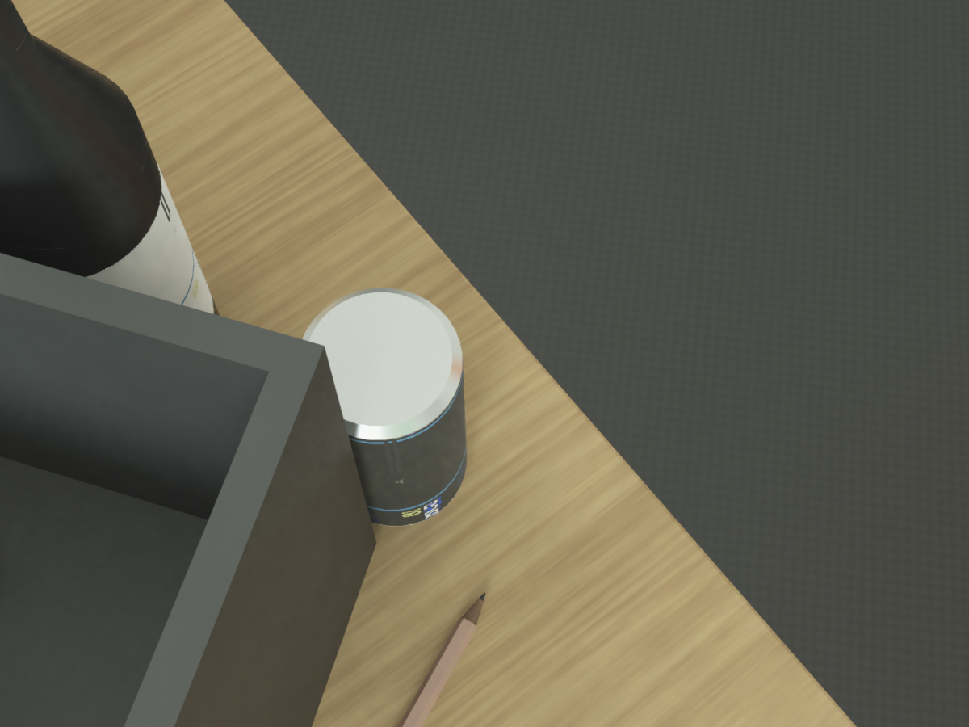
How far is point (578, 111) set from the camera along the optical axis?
5.998 feet

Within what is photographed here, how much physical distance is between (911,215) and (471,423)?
126.2 cm

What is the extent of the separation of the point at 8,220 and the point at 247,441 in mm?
137

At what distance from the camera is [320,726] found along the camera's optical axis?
59.6 centimetres

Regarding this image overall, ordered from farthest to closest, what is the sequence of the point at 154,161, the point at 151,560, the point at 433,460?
the point at 151,560 → the point at 433,460 → the point at 154,161

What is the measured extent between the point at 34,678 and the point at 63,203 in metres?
0.237

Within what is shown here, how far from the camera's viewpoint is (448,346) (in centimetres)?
53.6

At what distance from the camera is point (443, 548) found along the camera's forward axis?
24.75 inches

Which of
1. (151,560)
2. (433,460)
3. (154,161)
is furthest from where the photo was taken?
(151,560)

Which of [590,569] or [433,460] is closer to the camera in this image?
[433,460]

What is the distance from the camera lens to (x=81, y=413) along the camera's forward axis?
534 mm

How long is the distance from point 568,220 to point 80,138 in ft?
4.318

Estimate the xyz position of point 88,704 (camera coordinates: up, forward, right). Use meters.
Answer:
(-0.151, 0.597, -0.175)

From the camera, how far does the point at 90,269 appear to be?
0.514 meters

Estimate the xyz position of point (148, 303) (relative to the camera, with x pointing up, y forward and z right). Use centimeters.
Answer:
(1.9, 43.5, -10.8)

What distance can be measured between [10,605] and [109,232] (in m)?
0.209

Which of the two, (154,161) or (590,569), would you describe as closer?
(154,161)

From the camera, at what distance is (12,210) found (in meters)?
0.476

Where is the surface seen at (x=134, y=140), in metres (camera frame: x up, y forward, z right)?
(0.082, 0.497, -0.128)

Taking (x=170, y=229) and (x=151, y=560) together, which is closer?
(x=170, y=229)

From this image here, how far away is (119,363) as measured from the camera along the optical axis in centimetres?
46.4

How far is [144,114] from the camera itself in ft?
2.384

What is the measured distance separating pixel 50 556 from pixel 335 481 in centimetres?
19.5
